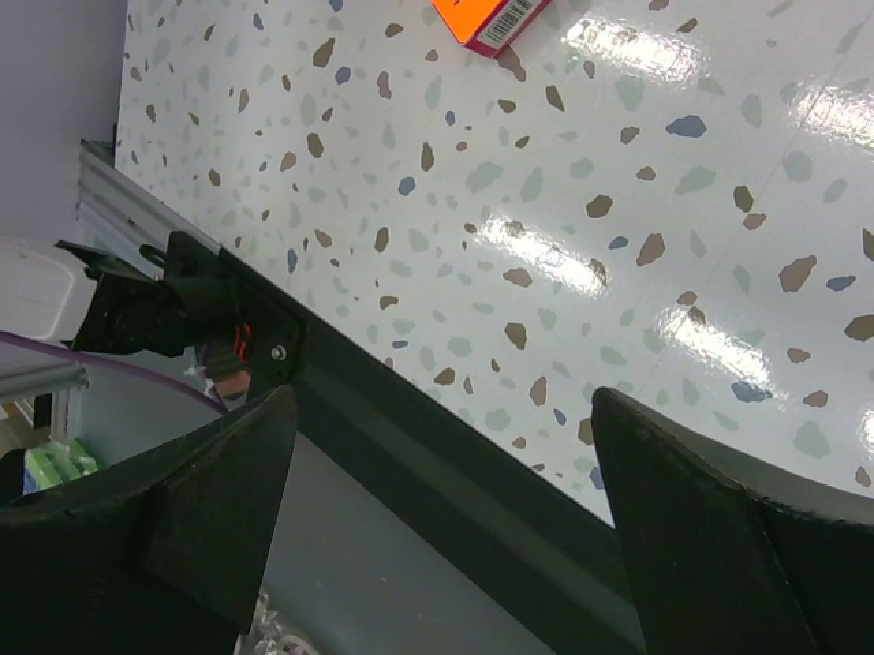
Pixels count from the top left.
Question: would 100 mm of forward travel leave the gripper short of the orange pack
Answer in JSON.
Answer: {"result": true}

Question: Is the gripper to the left of the orange pack in the image? Answer in JSON.
Answer: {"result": true}

